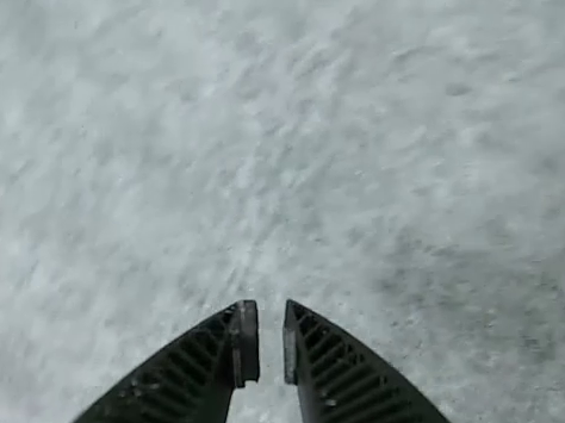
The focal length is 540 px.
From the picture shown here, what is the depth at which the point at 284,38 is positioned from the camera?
0.724 feet

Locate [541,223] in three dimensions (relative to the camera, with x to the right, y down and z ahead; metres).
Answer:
(0.102, 0.005, 0.216)

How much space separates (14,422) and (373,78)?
8.09 inches

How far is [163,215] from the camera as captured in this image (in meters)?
0.22

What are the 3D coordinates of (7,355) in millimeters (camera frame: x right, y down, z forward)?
(-116, 61, 226)

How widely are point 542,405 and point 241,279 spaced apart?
13.1 cm

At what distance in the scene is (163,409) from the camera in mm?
94

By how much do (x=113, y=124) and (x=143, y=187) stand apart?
0.03 meters

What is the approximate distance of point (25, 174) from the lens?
0.23 m

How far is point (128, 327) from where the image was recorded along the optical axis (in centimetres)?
22.2

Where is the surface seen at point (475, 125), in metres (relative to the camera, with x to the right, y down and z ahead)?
(0.076, -0.034, 0.218)

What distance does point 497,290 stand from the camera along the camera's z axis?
0.22 meters

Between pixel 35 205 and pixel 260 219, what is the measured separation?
0.09 m

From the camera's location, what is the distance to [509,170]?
0.22m

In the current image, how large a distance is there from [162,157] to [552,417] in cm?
18.8

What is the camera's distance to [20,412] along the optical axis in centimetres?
22.4

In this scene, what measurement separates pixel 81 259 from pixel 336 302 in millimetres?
107

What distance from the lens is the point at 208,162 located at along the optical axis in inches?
8.69
